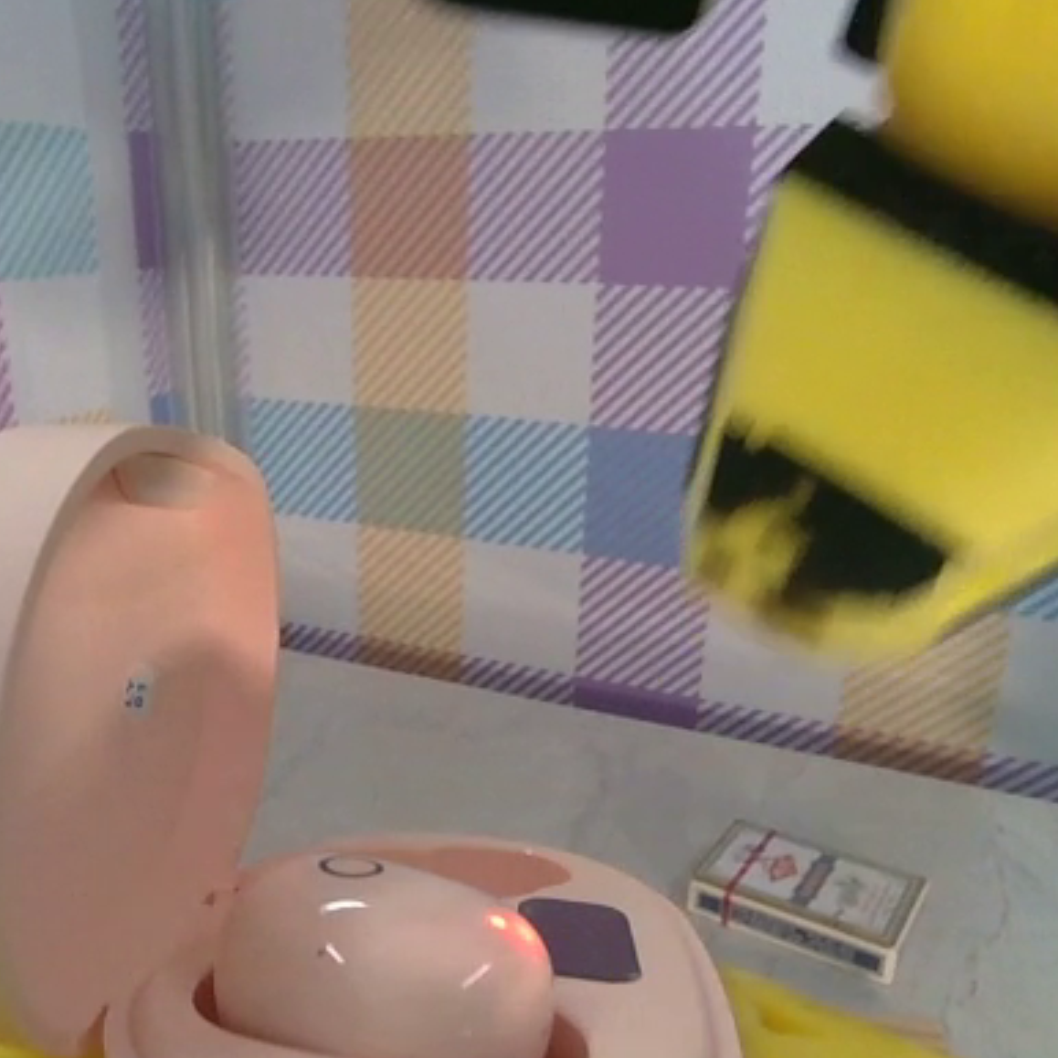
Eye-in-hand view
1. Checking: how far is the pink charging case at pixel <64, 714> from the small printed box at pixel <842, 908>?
About 0.452 meters.
